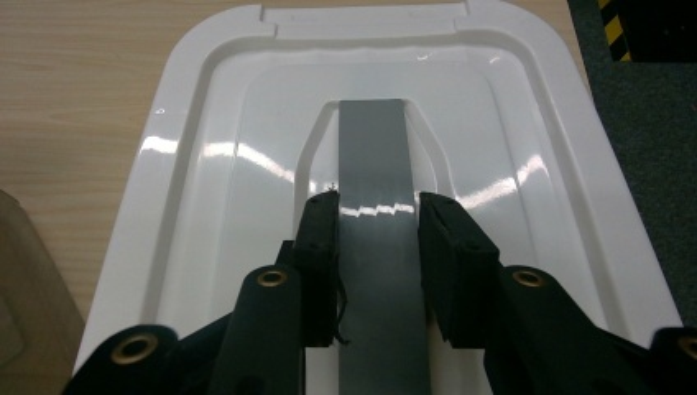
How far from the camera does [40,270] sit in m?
0.22

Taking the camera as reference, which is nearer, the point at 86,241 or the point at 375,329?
the point at 375,329

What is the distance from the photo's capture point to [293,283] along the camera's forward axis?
2.65 inches

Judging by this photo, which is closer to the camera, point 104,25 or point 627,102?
point 104,25

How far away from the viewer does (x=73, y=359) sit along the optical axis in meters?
0.20

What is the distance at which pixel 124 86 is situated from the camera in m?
0.30

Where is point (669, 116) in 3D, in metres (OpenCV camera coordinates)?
(0.932, -0.235, 1.027)

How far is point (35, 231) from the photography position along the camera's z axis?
0.24m

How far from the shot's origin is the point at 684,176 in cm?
93.9

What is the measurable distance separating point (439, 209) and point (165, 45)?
0.34 metres

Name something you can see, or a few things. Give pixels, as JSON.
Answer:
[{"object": "grey handle strip", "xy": [373, 155]}]

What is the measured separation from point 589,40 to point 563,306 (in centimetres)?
147.1

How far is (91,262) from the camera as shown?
0.23 m

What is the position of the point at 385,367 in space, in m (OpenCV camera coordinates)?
(0.009, 0.040, 0.084)

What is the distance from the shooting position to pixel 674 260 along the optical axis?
846 millimetres

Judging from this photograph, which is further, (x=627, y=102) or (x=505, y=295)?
(x=627, y=102)

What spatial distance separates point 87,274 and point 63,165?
0.10m

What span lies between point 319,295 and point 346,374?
0.02m
